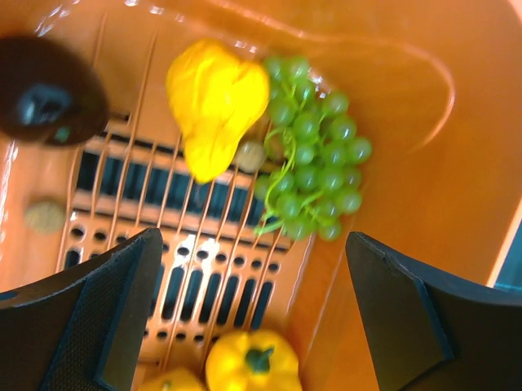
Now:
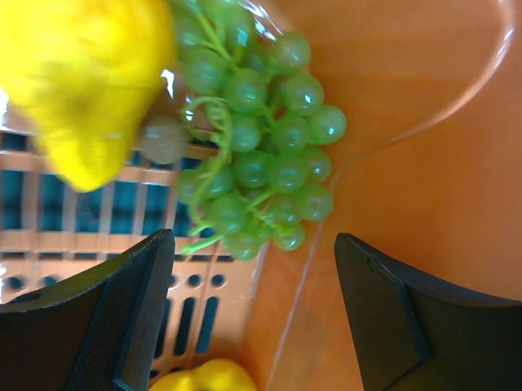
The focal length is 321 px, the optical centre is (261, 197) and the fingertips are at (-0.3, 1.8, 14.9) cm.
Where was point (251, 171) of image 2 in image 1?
[306, 178]
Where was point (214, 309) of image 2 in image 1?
[268, 292]
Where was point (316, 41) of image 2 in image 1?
[353, 96]
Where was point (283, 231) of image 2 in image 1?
[326, 223]
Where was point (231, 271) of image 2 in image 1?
[284, 262]
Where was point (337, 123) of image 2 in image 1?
[365, 149]
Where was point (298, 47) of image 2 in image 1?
[341, 100]
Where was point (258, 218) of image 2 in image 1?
[309, 213]
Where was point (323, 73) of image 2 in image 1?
[358, 117]
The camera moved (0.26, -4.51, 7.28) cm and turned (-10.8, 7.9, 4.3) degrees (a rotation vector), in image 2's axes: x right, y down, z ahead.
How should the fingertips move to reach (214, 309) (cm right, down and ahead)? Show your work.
Same point in image 1: (268, 292)
Lens distortion: small
With the camera's turn undone = (268, 292) rotated by (10.8, -7.9, -4.3) degrees = (229, 230)
Parallax in y = 230 − 309 = -79 px
Pixels from centre = 230 − 197 = 33 px
Depth = (focal length × move down − pixels from centre × move ahead) ÷ parallax = (321 × (-4.51) − 33 × 7.28) ÷ (-79) = (-1447.71 − 240.24) ÷ (-79) = -1687.95 ÷ (-79) = 21.4 cm
Right of the camera = (x − centre x) × depth ÷ focal length = (214 − 261) × 21.4 ÷ 321 = -3.1 cm
Down from the camera = (y − centre y) × depth ÷ focal length = (309 − 197) × 21.4 ÷ 321 = 7.5 cm
Offset = (right, down, depth) − fingertips = (-3.1, 7.5, 21.4) − (-0.3, 1.8, 14.9) = (-2.8, 5.7, 6.5) cm
Between the fingers? no
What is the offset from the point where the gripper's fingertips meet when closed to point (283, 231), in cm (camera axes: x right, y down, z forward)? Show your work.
Same point in image 1: (326, 223)
Lens distortion: small
With the camera's turn undone = (326, 223) rotated by (10.8, -7.9, -4.3) degrees = (280, 159)
Parallax in y = 159 − 231 = -72 px
Pixels from centre = 159 − 197 = -38 px
Depth = (focal length × move down − pixels from centre × move ahead) ÷ parallax = (321 × (-4.51) − (-38) × 7.28) ÷ (-72) = (-1447.71 − (-276.64)) ÷ (-72) = -1171.07 ÷ (-72) = 16.3 cm
Right of the camera = (x − centre x) × depth ÷ focal length = (283 − 261) × 16.3 ÷ 321 = 1.1 cm
Down from the camera = (y − centre y) × depth ÷ focal length = (231 − 197) × 16.3 ÷ 321 = 1.7 cm
Offset = (right, down, depth) − fingertips = (1.1, 1.7, 16.3) − (-0.3, 1.8, 14.9) = (1.4, -0.1, 1.4) cm
Between the fingers? maybe
